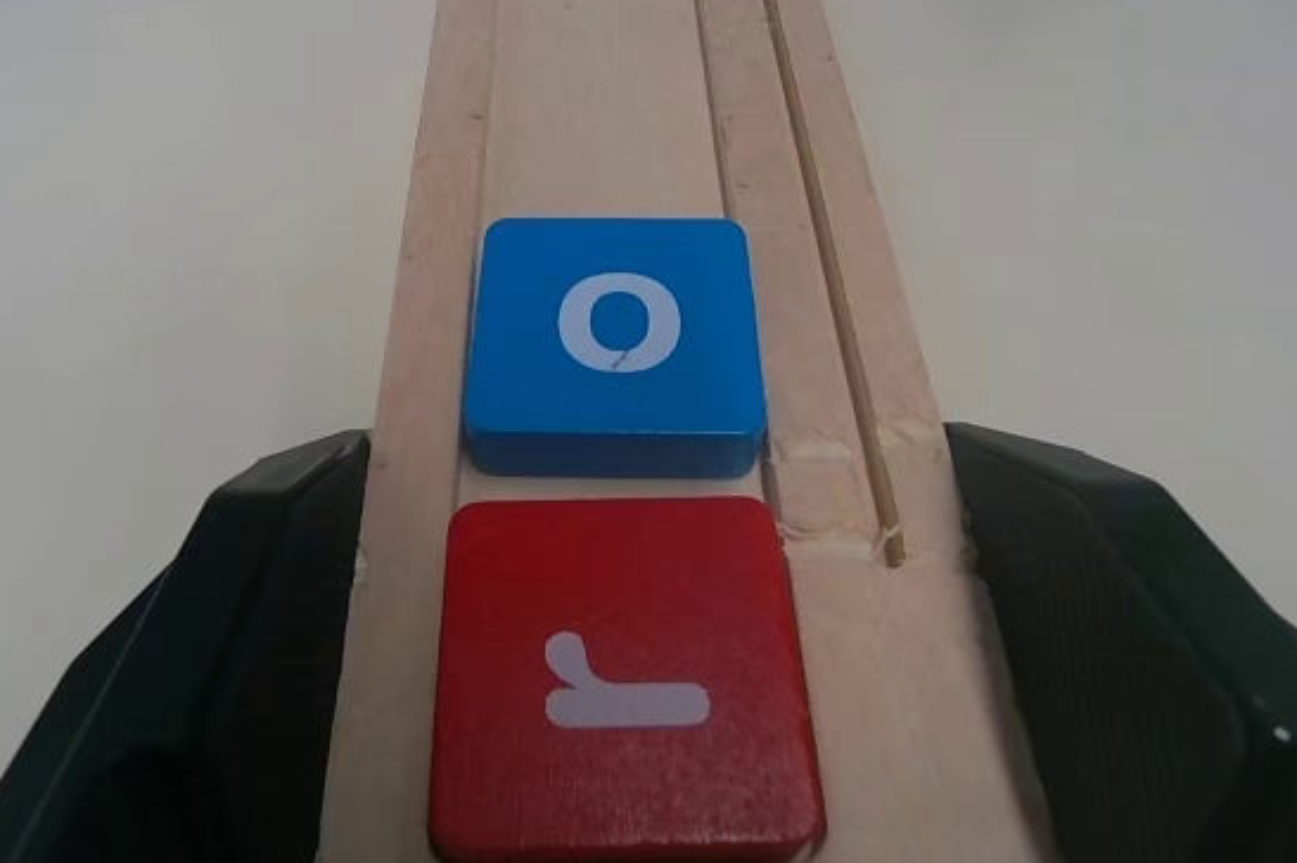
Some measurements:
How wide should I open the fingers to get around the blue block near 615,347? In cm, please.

3.0 centimeters

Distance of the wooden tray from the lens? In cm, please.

13.8 centimeters

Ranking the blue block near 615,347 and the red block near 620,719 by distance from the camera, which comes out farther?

the blue block

